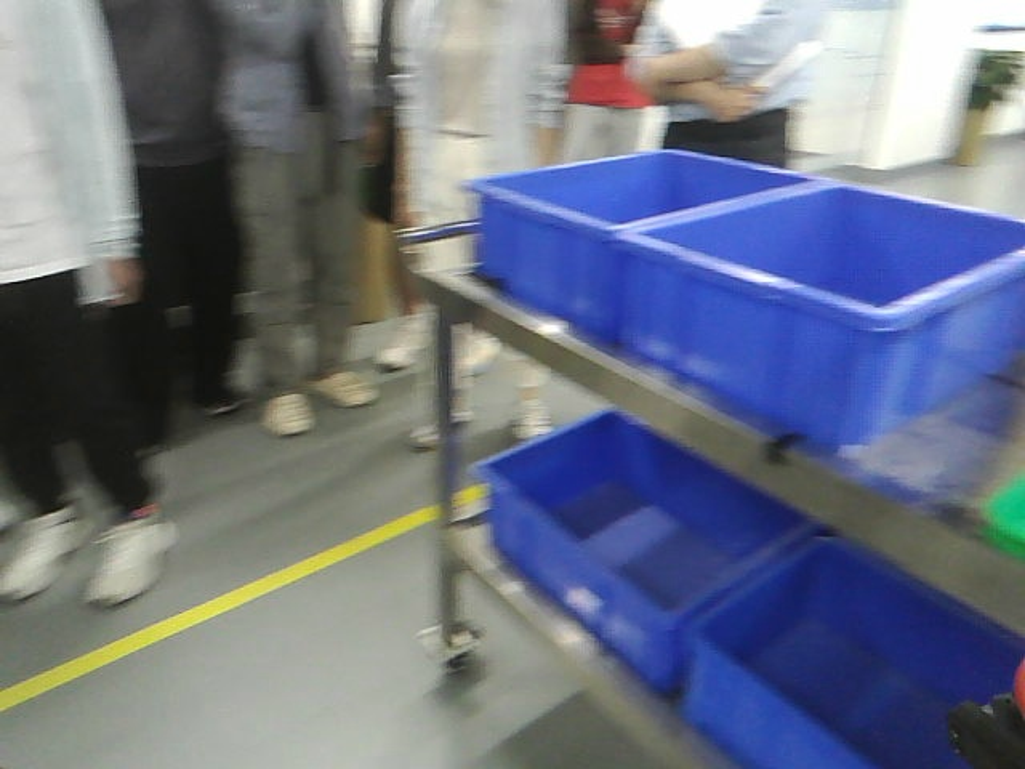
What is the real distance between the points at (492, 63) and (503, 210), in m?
0.95
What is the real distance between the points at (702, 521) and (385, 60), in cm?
185.2
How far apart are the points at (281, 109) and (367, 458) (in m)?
1.04
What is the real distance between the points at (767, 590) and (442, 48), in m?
1.55
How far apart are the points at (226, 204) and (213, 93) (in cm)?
32.9
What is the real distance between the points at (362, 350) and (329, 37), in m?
1.02
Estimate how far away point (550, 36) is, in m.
2.02
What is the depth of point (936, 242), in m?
1.12
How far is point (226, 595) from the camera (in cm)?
191.6
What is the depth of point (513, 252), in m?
1.22
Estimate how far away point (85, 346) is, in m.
1.70
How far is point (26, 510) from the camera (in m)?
2.06
